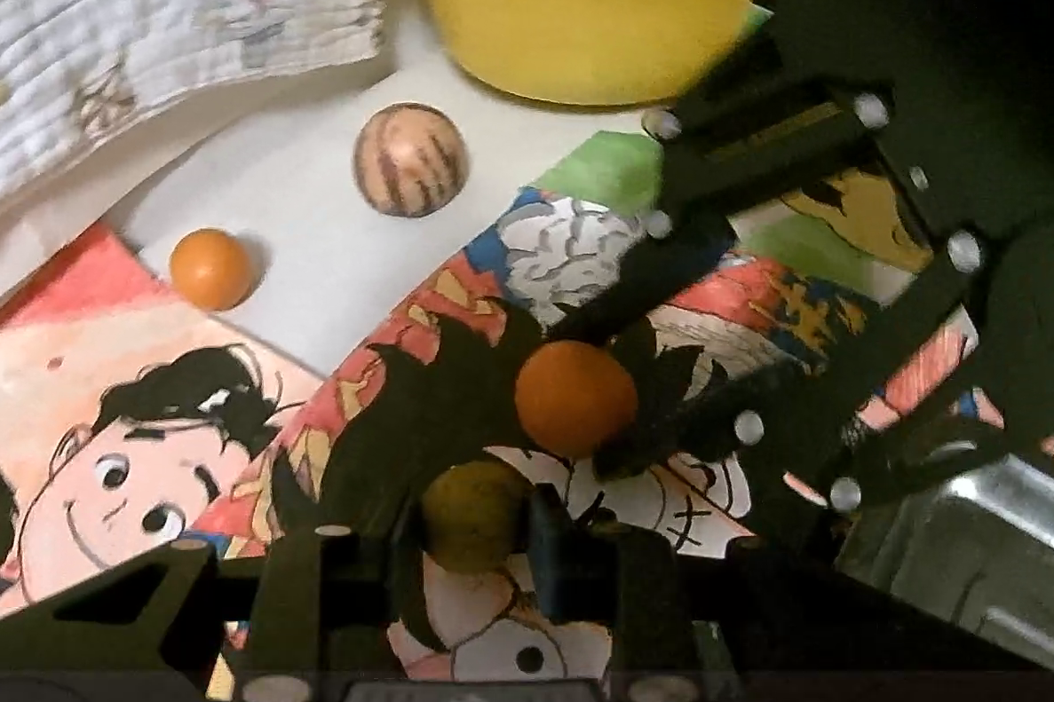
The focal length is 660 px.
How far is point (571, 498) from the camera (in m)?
0.183
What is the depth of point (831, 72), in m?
0.130
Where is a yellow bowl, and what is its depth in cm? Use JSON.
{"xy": [550, 25], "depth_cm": 27.1}
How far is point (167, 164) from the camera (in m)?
0.290
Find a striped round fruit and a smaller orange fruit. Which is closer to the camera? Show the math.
Striped round fruit: at (411, 157), depth: about 25.9 cm
Smaller orange fruit: at (574, 398), depth: about 16.8 cm
Comparison: 16.8 < 25.9
Closer to the camera: smaller orange fruit
